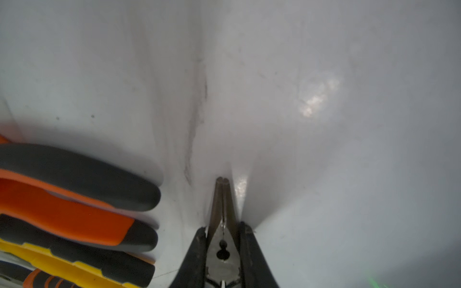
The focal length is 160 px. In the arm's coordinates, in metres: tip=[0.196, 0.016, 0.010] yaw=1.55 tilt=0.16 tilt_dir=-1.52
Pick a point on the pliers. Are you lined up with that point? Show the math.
Pliers: at (220, 239)
Going straight down, the gripper lands at: (224, 236)
Offset right in the image ≈ 0.000 m
Offset up in the image ≈ 0.016 m
Image right, in the arm's axes = (cos(yaw), sin(yaw)) = (cos(1.55), sin(1.55)) = (0.021, 1.000)
Image up, in the arm's axes = (-sin(yaw), cos(yaw)) = (-1.000, 0.021)
Move = offset right × image right + offset up × image up = 0.000 × (0.021, 1.000) + 0.016 × (-1.000, 0.021) = (-0.016, 0.000) m
Goal = tip + move = (0.196, 0.016) + (-0.016, 0.000) = (0.180, 0.016) m
Length of the move = √((-0.016)² + 0.000²) = 0.016 m
Lined up (within 0.02 m)? 0.016 < 0.02, so yes
